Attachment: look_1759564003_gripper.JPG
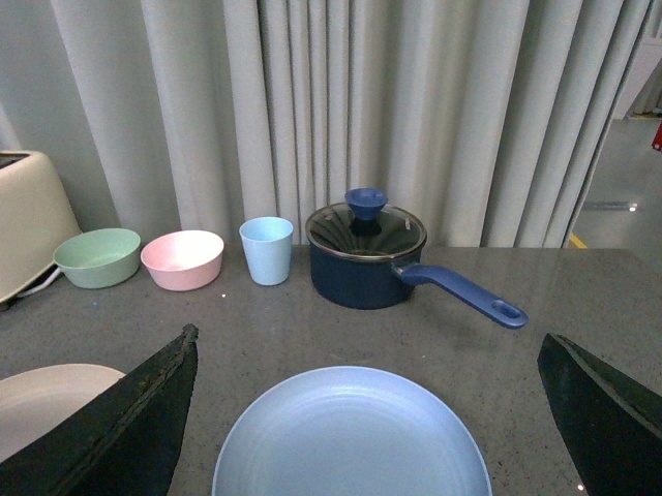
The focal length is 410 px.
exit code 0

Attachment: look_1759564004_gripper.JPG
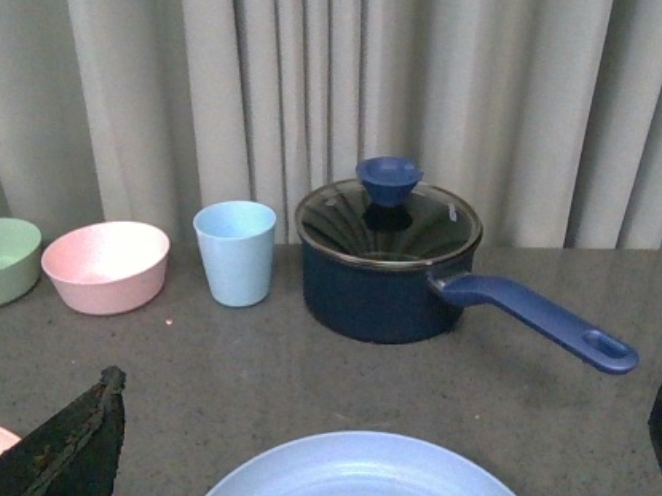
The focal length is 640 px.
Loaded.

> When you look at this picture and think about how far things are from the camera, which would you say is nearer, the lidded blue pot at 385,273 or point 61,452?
point 61,452
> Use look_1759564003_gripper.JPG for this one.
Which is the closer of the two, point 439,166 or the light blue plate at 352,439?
the light blue plate at 352,439
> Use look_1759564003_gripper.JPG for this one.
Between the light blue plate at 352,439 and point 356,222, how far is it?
~29.7 centimetres
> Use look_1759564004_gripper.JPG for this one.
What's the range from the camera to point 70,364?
~53.0 centimetres
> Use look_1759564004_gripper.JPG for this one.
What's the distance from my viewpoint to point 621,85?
~62.1 centimetres
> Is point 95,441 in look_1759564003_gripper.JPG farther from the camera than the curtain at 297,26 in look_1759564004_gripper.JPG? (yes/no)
no
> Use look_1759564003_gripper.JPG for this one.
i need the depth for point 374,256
~50.8 centimetres
